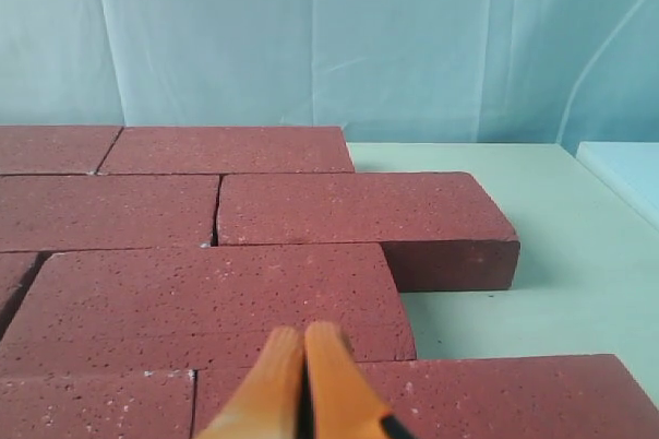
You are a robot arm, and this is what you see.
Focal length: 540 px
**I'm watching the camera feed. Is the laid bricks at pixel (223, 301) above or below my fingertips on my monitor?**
above

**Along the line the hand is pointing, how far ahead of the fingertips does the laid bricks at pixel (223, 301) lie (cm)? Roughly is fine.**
20

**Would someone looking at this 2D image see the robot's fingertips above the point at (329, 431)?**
yes

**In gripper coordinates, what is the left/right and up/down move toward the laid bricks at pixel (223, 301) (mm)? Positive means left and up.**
51, -93

